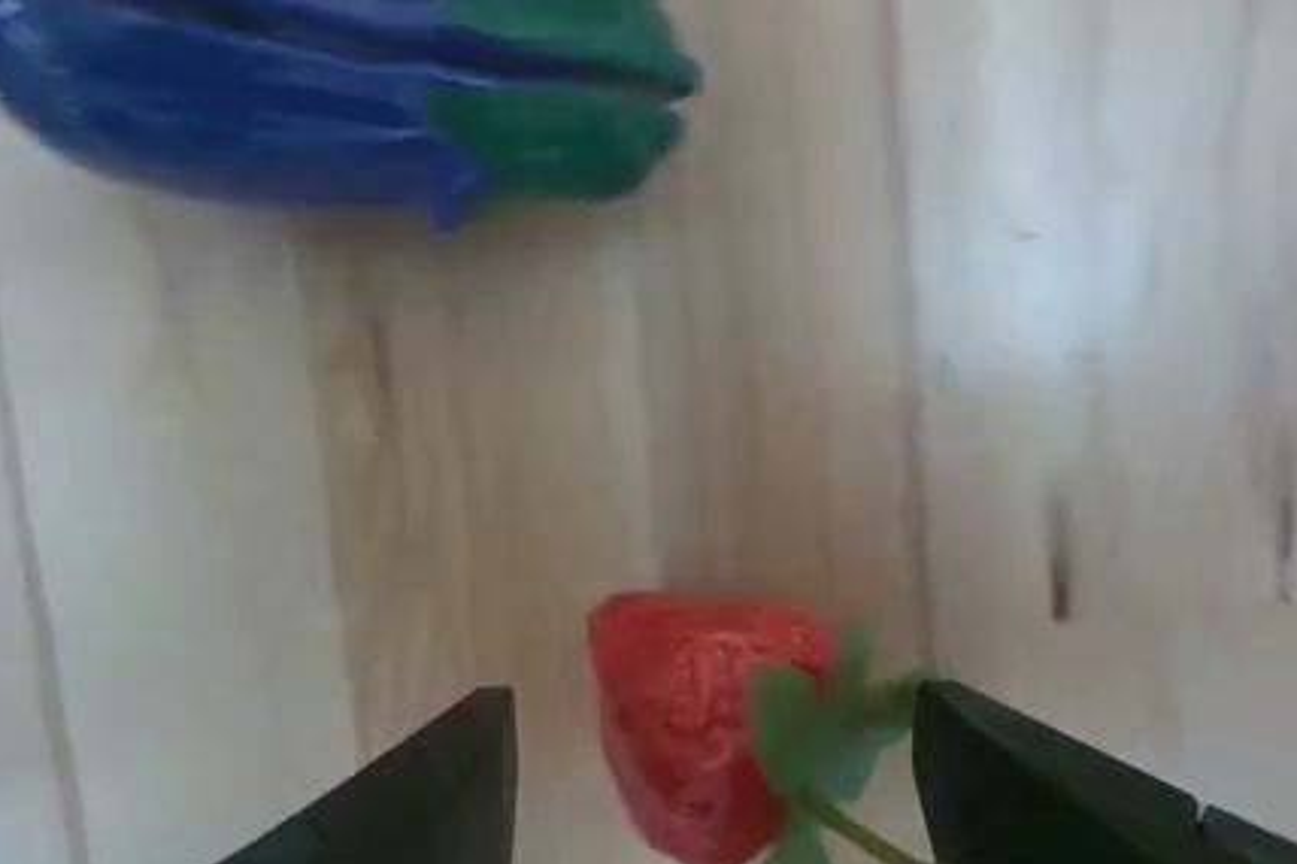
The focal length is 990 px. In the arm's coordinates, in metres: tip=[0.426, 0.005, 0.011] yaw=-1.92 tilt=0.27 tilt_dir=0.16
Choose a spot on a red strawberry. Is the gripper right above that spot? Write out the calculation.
Red strawberry: pixel (710, 729)
Where the gripper would land: (723, 718)
Offset right in the image ≈ -0.001 m
Offset up in the image ≈ 0.000 m
Image right, in the arm's axes = (cos(yaw), sin(yaw)) = (cos(-1.92), sin(-1.92)) = (-0.342, -0.940)
Image up, in the arm's axes = (-sin(yaw), cos(yaw)) = (0.940, -0.342)
Move = offset right · image right + offset up · image up = -0.001 · (-0.342, -0.940) + 0.000 · (0.940, -0.342) = (0.000, 0.001) m
Goal = tip + move = (0.426, 0.005) + (0.000, 0.001) = (0.426, 0.006) m
Distance to move = √(0.000² + 0.001²) = 0.001 m
Lined up (within 0.02 m)? 0.001 < 0.02, so yes
